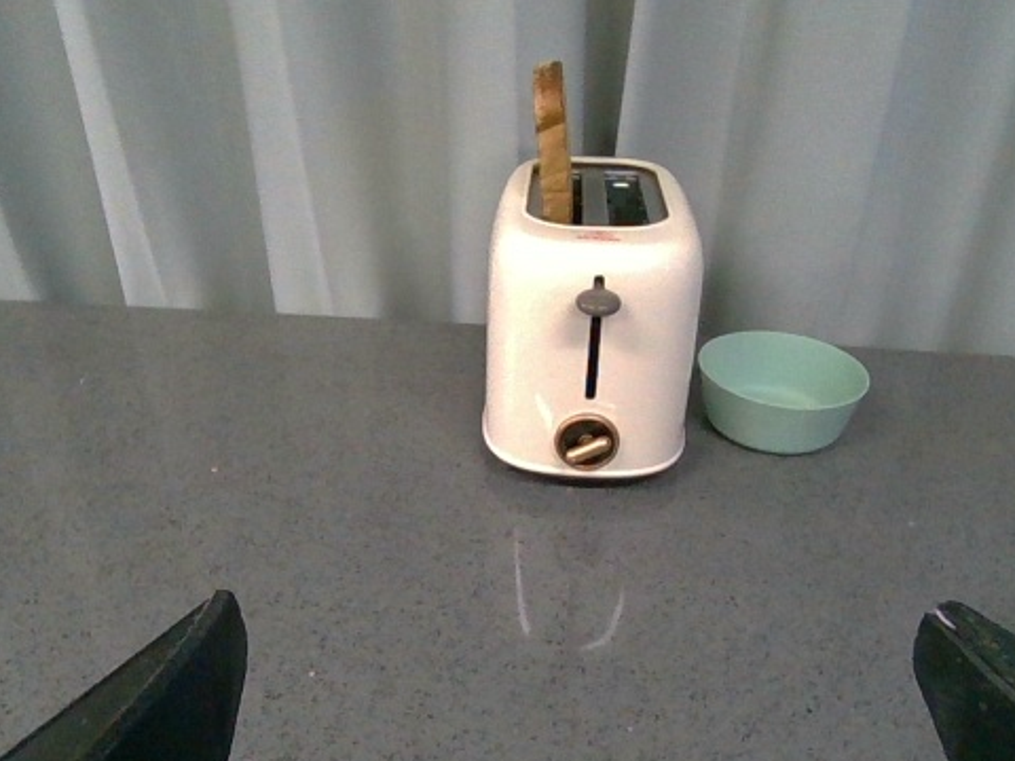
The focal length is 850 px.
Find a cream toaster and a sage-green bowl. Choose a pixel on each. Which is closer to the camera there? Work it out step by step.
Cream toaster: at (595, 299), depth ≈ 45.5 cm
Sage-green bowl: at (791, 415), depth ≈ 56.5 cm
Compare the depths: 45.5 < 56.5
Closer to the camera: cream toaster
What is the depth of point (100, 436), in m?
0.611
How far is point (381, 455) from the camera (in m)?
0.590
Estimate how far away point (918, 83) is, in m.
0.632
